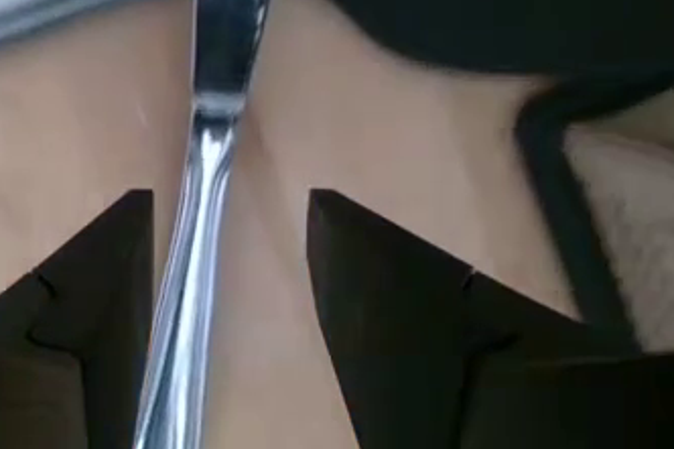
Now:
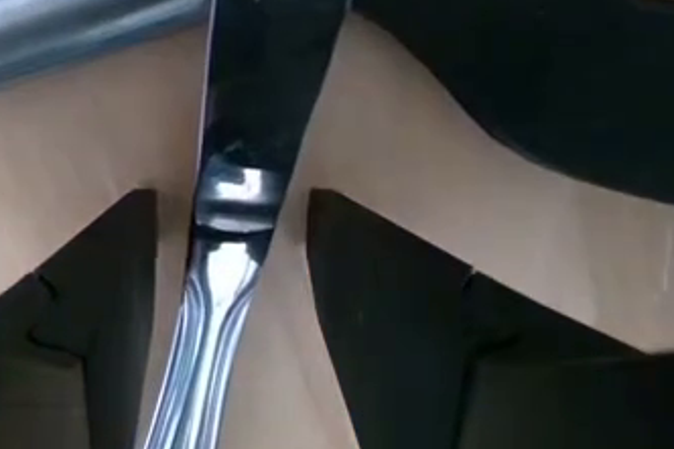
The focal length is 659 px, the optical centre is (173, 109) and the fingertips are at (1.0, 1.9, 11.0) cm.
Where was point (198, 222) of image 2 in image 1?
[195, 109]
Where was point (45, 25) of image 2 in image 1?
out of view
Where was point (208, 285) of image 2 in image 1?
[201, 153]
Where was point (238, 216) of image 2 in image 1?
[220, 103]
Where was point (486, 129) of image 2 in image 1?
[381, 41]
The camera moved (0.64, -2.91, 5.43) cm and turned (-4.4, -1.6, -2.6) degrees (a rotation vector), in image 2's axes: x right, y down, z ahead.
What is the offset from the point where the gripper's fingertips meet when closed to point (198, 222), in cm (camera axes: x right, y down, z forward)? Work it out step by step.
Match in image 1: (195, 109)
Lens distortion: small
Corrected for the turn = (195, 109) rotated by (4.4, 1.6, 2.6) degrees = (215, 60)
Disparity in y = 60 - 222 = -162 px
Pixels from centre = 60 - 109 = -49 px
Depth = (focal length * move down - pixels from centre * move ahead) / disparity = (659 * (-2.91) - (-49) * 5.43) / (-162) = (-1917.69 - (-266.07)) / (-162) = -1651.62 / (-162) = 10.2 cm
Right of the camera = (x - centre x) * depth / focal length = (198 - 173) * 10.2 / 659 = 0.4 cm
Down from the camera = (y - centre y) * depth / focal length = (222 - 109) * 10.2 / 659 = 1.7 cm
Offset = (right, down, depth) - fingertips = (0.4, 1.7, 10.2) - (1.0, 1.9, 11.0) = (-0.6, -0.2, -0.8) cm
Would the fingertips close on that exact spot? yes
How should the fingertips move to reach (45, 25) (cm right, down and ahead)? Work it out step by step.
Match in image 1: out of view, so can't triangulate
Depth ≈ 9.2 cm
Right of the camera = (x - centre x) * depth / focal length = (45 - 173) * 9.2 / 659 = -1.8 cm
Down from the camera = (y - centre y) * depth / focal length = (25 - 109) * 9.2 / 659 = -1.2 cm
Offset = (right, down, depth) - fingertips = (-1.8, -1.2, 9.2) - (1.0, 1.9, 11.0) = (-2.8, -3.1, -1.8) cm
Would the fingertips close on that exact spot? no
